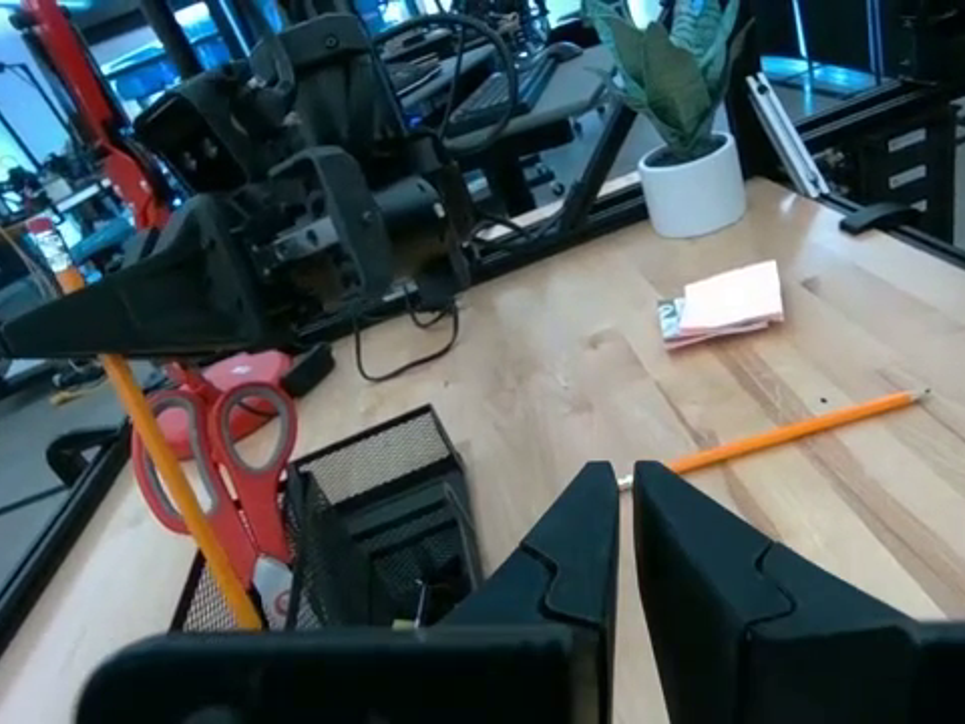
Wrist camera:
Query: With respect to the gripper, is the organizer at pixel (374, 503) located on the left or on the right?
Result: left
Query: wrist cam says up or down from the gripper axis for the organizer at pixel (374, 503)?
Result: down
Query: What lateral offset do the fingertips have to make up to be aligned with the orange pencil at pixel (897, 401)? Report lengths in inches.
Result: right by 7.1
Query: What is the depth gap between the gripper fingertips and the organizer at pixel (374, 503), along the approach direction only? Report lengths in inches. Just the number.
Result: 11.5
